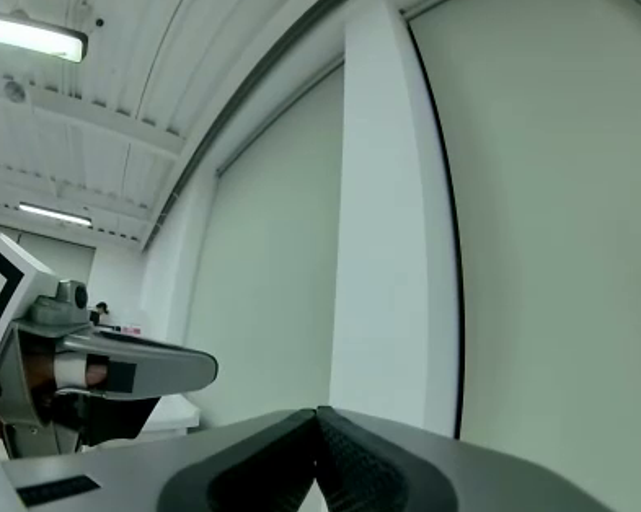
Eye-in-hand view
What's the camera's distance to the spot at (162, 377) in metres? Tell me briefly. Its depth is about 0.135 metres.
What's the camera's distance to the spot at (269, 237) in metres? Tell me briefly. Its depth is about 1.077 metres.
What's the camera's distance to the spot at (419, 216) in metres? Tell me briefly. Its depth is about 0.426 metres.
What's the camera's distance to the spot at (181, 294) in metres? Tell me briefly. Its depth is about 1.638 metres.
